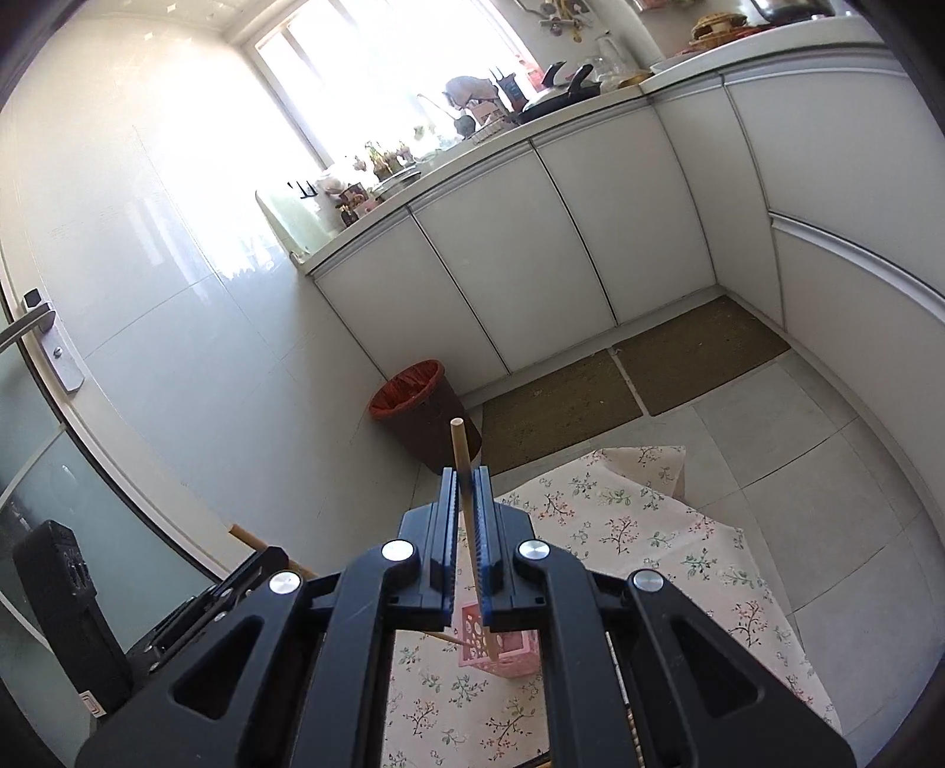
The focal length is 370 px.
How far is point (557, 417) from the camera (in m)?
1.076
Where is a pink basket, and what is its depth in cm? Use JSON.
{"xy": [520, 660], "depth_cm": 28.6}
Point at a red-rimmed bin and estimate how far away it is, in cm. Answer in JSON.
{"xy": [418, 403], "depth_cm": 98.7}
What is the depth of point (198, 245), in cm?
67.4
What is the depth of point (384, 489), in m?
1.039
